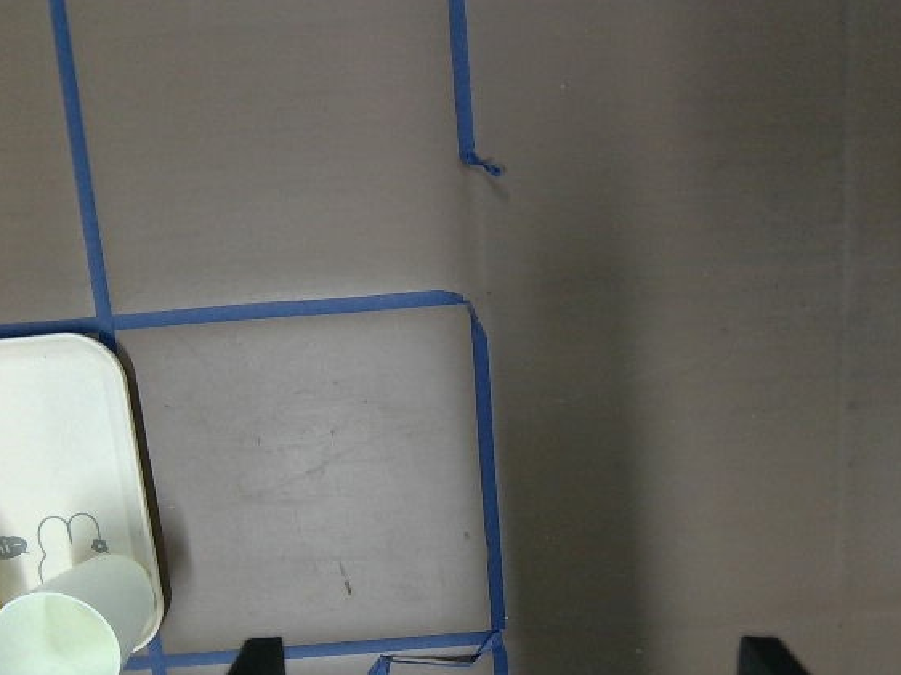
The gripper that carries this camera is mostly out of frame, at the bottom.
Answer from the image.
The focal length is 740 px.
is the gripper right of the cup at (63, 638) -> Yes
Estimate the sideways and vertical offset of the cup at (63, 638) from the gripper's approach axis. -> Left: 274 mm and down: 144 mm
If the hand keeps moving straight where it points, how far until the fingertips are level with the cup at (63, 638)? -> 307 mm
